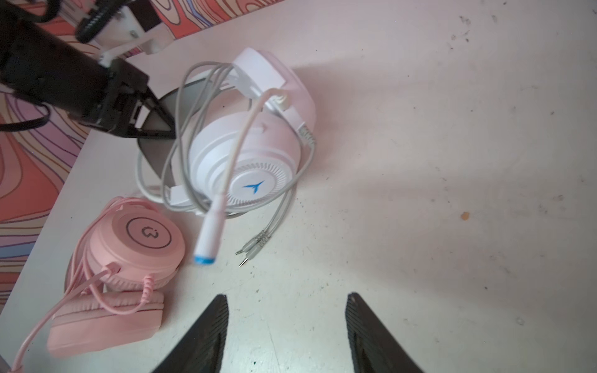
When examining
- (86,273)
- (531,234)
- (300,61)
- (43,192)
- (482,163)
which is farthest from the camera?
(43,192)

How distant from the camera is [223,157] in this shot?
0.16 metres

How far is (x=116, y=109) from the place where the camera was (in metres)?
0.21

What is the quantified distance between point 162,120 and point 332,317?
0.30 m

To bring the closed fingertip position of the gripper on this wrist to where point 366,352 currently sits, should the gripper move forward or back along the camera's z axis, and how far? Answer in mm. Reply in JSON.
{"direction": "back", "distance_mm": 19}

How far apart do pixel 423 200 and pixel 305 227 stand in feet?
0.40

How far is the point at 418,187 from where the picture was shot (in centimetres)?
20.9

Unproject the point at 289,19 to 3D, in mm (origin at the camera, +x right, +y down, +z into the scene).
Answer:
(5, -287, 386)

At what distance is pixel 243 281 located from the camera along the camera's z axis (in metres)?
0.25

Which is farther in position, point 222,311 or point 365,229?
point 365,229

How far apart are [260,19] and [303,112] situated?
366 mm

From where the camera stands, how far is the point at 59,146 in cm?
56.1

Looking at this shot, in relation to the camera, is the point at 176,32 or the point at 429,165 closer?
the point at 429,165

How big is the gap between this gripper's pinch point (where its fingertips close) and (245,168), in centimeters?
9.6

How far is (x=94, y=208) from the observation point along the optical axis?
430 mm

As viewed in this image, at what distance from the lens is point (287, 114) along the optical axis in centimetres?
16.5

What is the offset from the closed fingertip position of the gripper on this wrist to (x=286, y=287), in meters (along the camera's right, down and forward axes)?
(0.001, 0.053, 0.133)

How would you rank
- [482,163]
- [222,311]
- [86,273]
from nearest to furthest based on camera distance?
[222,311], [482,163], [86,273]

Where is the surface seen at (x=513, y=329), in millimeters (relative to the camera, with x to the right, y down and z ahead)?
(167, 99, 154)

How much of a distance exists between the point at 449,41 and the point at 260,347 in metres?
0.39

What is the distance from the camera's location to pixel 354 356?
85 millimetres

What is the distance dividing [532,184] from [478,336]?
0.12 meters

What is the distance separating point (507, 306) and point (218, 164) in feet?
0.80

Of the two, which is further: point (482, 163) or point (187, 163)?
point (482, 163)

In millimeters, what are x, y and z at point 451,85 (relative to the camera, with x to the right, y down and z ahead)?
(181, -102, 229)

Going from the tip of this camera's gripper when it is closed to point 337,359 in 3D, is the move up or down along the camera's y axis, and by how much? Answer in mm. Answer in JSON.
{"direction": "down", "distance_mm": 97}

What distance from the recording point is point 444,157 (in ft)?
0.69
